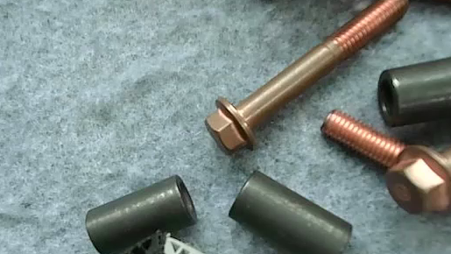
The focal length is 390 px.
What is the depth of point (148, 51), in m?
0.149
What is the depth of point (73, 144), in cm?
15.2
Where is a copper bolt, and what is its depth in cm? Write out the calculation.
Position in the image: (230, 125)
Edges: (215, 139), (370, 5)
Apparent size = √((370 − 215)² + (139 − 5)²) = 205 px
Actual size ≈ 6.7 cm
Depth = focal length × actual size / apparent size = 390 × 6.7 / 205 = 12.7 cm
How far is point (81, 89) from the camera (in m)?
0.154
